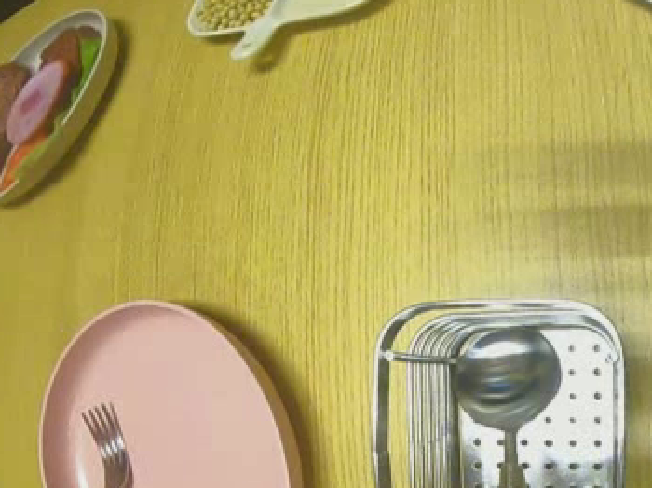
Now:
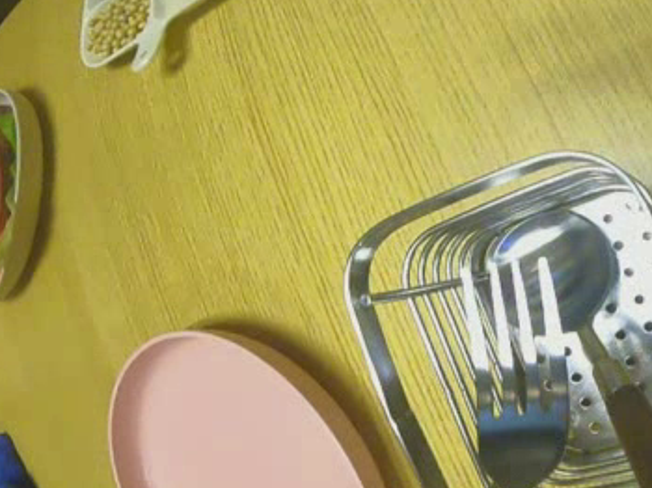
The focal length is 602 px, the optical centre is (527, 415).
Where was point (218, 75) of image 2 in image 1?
[299, 93]
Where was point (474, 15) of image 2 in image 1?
[537, 134]
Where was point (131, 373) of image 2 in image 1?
[103, 323]
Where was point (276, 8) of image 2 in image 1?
[377, 54]
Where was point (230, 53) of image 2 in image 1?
[318, 77]
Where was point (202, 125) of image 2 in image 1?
[264, 131]
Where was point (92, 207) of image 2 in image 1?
[128, 159]
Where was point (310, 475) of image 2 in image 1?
[226, 474]
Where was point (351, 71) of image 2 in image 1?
[414, 141]
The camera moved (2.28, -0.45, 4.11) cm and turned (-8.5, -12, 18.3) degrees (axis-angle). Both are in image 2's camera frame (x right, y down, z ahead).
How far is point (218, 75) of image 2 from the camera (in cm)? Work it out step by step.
Match in image 1: (299, 93)
Lens distortion: too large to triangulate
Depth ≈ 23.6 cm
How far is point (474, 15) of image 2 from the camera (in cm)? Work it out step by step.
Match in image 1: (537, 134)
Lens distortion: too large to triangulate
Depth ≈ 19.4 cm
